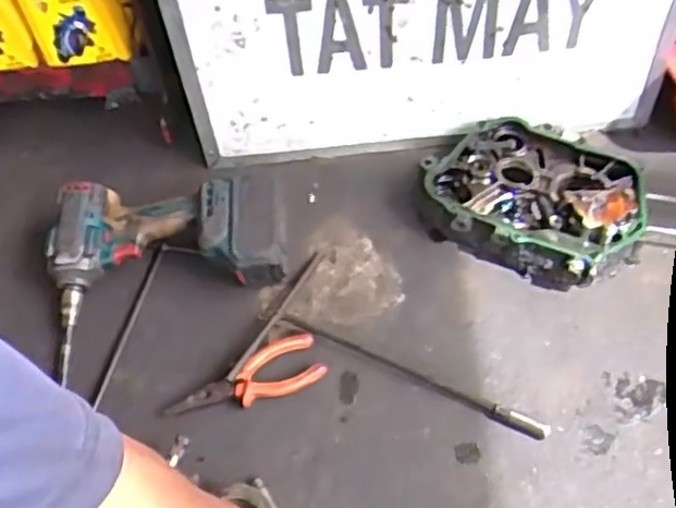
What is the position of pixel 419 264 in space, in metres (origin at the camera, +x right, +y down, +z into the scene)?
(0.090, 0.011, 0.786)

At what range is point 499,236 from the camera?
0.75 m

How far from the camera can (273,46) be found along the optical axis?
30.16 inches

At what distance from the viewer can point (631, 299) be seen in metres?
0.74

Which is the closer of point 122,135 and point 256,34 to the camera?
point 256,34

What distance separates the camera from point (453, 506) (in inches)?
24.96

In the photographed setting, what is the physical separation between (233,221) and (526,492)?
389mm

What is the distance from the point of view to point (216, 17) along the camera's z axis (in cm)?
73.0

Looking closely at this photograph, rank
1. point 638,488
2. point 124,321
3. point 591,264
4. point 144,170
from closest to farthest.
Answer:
point 638,488, point 591,264, point 124,321, point 144,170

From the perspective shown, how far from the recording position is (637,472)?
0.63 metres

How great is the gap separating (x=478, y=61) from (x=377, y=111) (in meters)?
0.13

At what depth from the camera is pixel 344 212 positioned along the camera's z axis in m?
0.85

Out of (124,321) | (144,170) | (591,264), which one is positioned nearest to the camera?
(591,264)

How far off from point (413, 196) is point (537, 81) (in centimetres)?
19.7

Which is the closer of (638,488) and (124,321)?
(638,488)

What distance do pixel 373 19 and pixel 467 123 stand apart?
0.18 m

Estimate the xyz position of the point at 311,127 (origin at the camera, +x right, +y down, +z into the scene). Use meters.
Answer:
(-0.031, -0.152, 0.855)

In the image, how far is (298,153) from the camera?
881 mm

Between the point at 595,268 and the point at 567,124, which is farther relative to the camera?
the point at 567,124

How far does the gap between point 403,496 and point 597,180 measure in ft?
1.33

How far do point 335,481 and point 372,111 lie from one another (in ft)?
1.38

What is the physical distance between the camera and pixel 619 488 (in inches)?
24.60

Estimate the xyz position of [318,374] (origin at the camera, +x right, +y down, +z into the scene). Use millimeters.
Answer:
(-19, 119, 706)
